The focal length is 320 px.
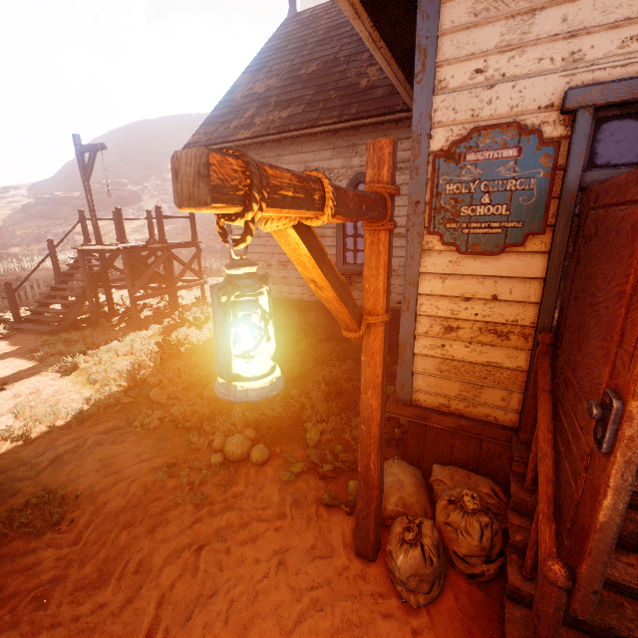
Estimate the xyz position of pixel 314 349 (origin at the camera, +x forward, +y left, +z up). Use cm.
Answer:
(781, 11, -74)

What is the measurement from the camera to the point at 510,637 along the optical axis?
6.80ft

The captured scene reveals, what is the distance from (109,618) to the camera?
8.09ft

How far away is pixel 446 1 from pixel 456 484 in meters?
4.27

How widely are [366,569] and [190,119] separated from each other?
83.3 m

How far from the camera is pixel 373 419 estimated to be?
2.47 m

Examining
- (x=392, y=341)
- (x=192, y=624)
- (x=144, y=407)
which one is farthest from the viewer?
(x=392, y=341)

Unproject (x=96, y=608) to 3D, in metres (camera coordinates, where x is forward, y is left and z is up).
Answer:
(2.54, 1.78, -2.31)

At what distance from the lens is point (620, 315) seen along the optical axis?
4.92ft

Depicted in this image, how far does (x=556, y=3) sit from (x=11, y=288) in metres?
12.9

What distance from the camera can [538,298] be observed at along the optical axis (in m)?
2.74

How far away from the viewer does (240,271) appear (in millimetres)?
956

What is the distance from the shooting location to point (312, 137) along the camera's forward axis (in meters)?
7.36

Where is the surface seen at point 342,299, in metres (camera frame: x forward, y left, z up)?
(1.90, -0.14, 0.12)

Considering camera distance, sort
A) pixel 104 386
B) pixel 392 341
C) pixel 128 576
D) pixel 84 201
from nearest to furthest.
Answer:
pixel 128 576 < pixel 104 386 < pixel 392 341 < pixel 84 201

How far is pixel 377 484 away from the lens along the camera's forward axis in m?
2.59

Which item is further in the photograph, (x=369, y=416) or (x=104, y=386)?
(x=104, y=386)

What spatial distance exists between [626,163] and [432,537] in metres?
16.2

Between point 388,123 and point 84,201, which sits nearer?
point 388,123

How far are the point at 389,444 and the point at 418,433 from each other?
2.57ft

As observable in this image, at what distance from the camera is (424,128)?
2793mm

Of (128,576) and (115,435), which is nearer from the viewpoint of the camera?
(128,576)

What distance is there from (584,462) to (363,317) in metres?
1.47
